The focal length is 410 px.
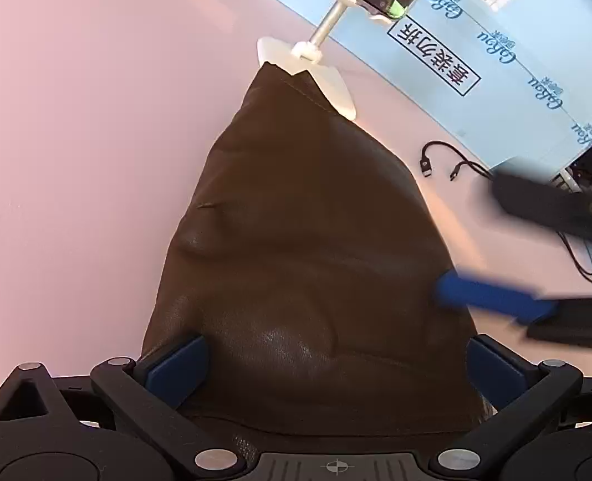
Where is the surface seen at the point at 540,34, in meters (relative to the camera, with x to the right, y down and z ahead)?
(0.274, -0.240, 0.373)

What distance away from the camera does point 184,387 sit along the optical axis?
115 millimetres

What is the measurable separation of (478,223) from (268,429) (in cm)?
33.1

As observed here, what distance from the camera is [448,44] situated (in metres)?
0.423

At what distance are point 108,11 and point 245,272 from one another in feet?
0.850

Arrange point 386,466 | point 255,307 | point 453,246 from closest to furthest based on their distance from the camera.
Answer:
point 386,466, point 255,307, point 453,246

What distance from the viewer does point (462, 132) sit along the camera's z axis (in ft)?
1.583

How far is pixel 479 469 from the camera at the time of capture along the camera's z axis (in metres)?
0.056

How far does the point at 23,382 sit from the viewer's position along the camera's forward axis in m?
0.080

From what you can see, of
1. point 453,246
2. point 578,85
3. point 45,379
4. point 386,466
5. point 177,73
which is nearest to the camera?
point 386,466

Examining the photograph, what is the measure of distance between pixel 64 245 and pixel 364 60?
42.1 centimetres

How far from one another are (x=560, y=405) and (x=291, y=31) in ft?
1.433

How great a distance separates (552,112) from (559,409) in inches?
18.71

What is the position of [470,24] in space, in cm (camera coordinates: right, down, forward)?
(19.4, -25.0, 39.8)

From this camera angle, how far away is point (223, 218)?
0.503ft

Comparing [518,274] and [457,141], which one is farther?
[457,141]

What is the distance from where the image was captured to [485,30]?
396mm

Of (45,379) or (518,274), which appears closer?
(45,379)

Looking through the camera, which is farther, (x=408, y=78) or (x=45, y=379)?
(x=408, y=78)

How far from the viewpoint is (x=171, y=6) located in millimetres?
317

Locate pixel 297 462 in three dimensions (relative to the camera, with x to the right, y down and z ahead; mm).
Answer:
(0, 36, 61)

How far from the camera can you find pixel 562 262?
1.572 ft

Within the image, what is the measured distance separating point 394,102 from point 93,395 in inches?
17.35
